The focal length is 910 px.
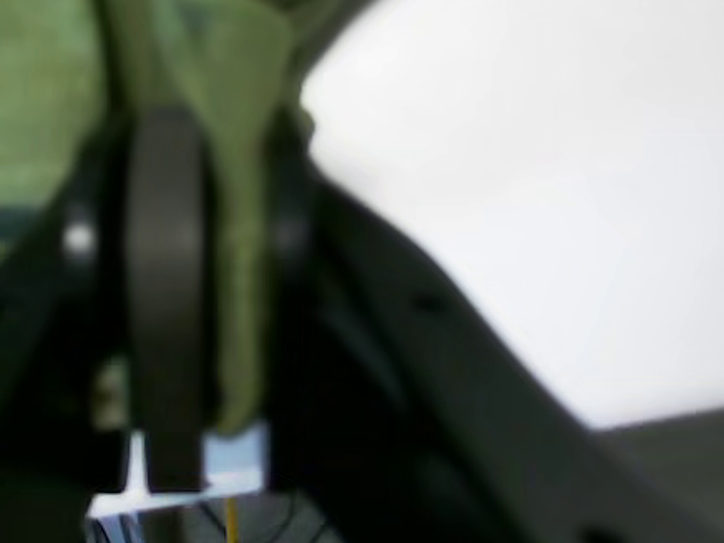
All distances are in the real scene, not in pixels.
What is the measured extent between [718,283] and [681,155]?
0.020 metres

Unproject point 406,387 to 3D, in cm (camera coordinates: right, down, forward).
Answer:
(0.3, 0.9, 7.5)

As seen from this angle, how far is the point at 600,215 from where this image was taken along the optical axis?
147 mm

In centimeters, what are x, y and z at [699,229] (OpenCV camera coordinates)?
(5.0, -0.7, 14.7)

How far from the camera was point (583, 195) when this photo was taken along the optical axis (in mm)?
147

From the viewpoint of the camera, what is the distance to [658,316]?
14.7 centimetres

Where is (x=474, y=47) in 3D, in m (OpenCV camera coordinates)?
(0.017, -0.035, 0.146)

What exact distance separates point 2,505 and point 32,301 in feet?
0.064

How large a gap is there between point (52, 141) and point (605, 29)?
8.6 centimetres

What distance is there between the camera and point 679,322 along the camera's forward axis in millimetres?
147

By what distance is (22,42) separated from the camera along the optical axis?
0.430 ft

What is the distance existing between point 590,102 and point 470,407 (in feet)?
0.288

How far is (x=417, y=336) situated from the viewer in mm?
78

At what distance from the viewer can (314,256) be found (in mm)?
91

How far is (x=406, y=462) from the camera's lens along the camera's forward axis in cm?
7.6

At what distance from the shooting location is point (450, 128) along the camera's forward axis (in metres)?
0.147
